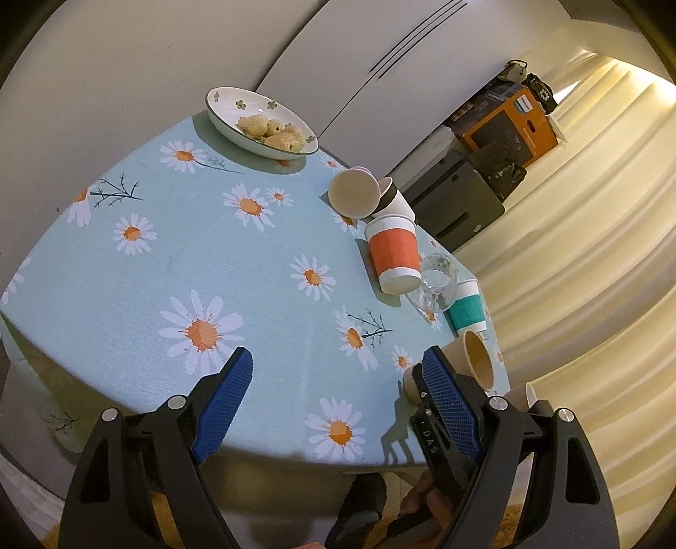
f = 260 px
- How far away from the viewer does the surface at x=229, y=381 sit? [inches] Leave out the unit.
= 3.5
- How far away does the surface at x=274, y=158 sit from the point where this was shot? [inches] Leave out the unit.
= 13.8
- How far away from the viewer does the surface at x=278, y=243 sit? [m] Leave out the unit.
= 0.267
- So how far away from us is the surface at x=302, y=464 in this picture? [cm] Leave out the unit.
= 16.2
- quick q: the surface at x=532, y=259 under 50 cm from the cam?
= no
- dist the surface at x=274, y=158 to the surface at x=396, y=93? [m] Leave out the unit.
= 1.313
